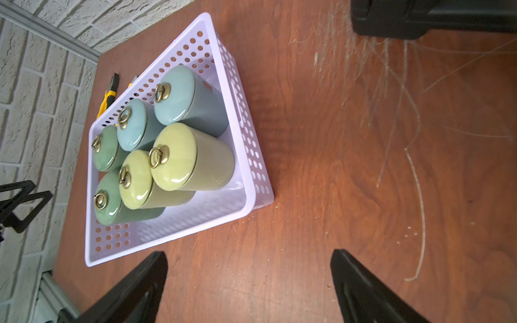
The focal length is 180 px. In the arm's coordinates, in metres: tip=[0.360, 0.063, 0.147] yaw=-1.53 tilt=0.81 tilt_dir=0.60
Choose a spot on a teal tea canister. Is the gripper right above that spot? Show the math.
Teal tea canister: at (139, 128)
Where the gripper would land: (308, 227)
Gap right in the picture ≈ -0.214 m
Gap up in the picture ≈ 0.123 m
Picture right, in the arm's axes = (cos(yaw), sin(yaw)) = (cos(-1.53), sin(-1.53)) = (0.041, -0.999)
Picture up, in the arm's axes = (-sin(yaw), cos(yaw)) = (0.999, 0.041)
Move = gap right × picture right + gap up × picture up = -0.214 × (0.041, -0.999) + 0.123 × (0.999, 0.041) = (0.114, 0.219) m
Goal = tip + move = (0.360, 0.063) + (0.114, 0.219) = (0.474, 0.282) m
Length of the move = √(0.114² + 0.219²) = 0.247 m
Lined up (within 0.02 m)? 0.247 ≥ 0.02, so no
